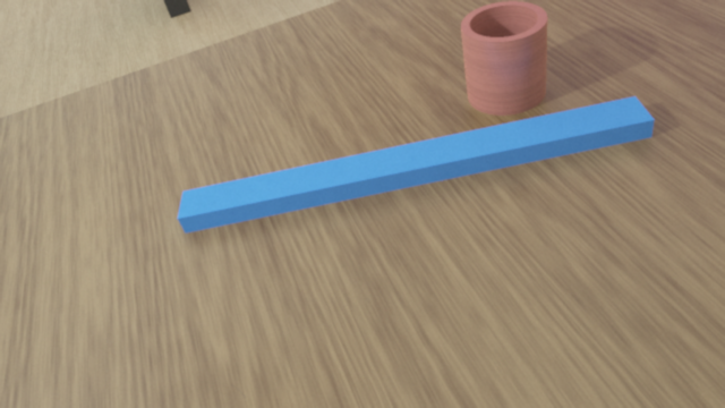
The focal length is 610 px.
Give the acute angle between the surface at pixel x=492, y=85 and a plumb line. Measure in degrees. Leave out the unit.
1
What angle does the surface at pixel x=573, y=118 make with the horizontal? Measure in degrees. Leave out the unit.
0
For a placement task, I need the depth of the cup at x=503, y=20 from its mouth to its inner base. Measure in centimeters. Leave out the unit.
3.8
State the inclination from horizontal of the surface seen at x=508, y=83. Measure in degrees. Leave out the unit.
89
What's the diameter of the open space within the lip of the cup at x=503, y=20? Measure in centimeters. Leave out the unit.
3.6
